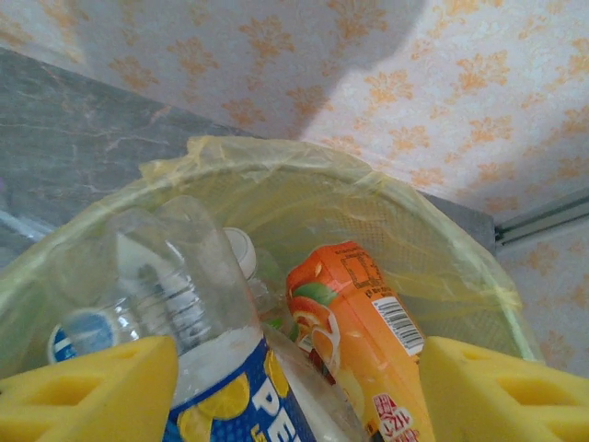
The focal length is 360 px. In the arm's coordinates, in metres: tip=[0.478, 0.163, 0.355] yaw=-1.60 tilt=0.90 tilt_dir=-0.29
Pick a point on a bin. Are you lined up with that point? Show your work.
Bin: pixel (301, 197)
Going straight down, the gripper lands at: (265, 358)
Gap right in the picture ≈ 0.025 m
Gap up in the picture ≈ 0.083 m
Picture right, in the arm's axes = (cos(yaw), sin(yaw)) = (cos(-1.60), sin(-1.60)) = (-0.029, -1.000)
Picture up, in the arm's axes = (-sin(yaw), cos(yaw)) = (1.000, -0.029)
Move = gap right · picture right + gap up · picture up = 0.025 · (-0.029, -1.000) + 0.083 · (1.000, -0.029) = (0.082, -0.027) m
Target = tip + move = (0.478, 0.163) + (0.082, -0.027) = (0.560, 0.136) m
Distance to move = √(0.082² + (-0.027)²) = 0.086 m
Lined up (within 0.02 m)? 0.086 ≥ 0.02, so no
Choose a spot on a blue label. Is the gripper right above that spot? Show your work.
Blue label: pixel (252, 405)
Going straight down, the gripper lands at: (265, 358)
Gap right in the picture ≈ -0.006 m
Gap up in the picture ≈ -0.014 m
Picture right, in the arm's axes = (cos(yaw), sin(yaw)) = (cos(-1.60), sin(-1.60)) = (-0.029, -1.000)
Picture up, in the arm's axes = (-sin(yaw), cos(yaw)) = (1.000, -0.029)
Move = gap right · picture right + gap up · picture up = -0.006 · (-0.029, -1.000) + (-0.014) · (1.000, -0.029) = (-0.014, 0.006) m
Target = tip + move = (0.478, 0.163) + (-0.014, 0.006) = (0.464, 0.169) m
Distance to move = √((-0.014)² + 0.006²) = 0.015 m
Lined up (within 0.02 m)? 0.015 < 0.02, so yes
